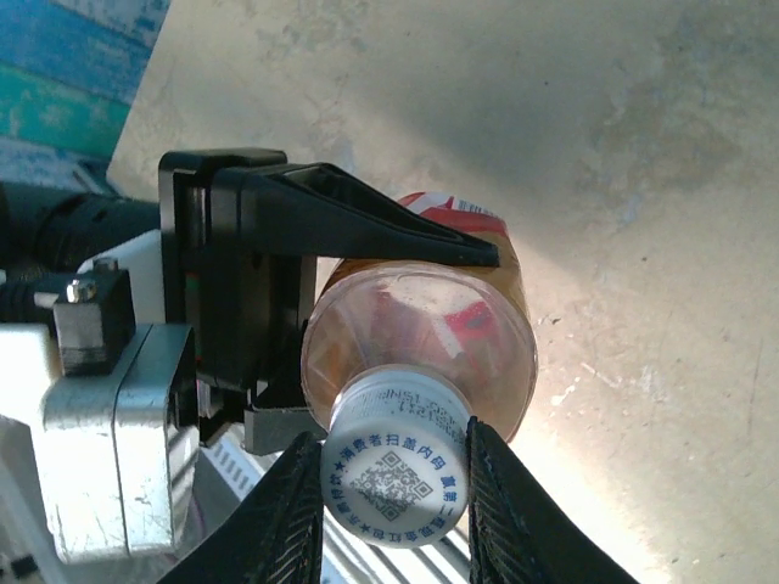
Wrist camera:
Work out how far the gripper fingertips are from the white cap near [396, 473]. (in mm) About 10 millimeters.
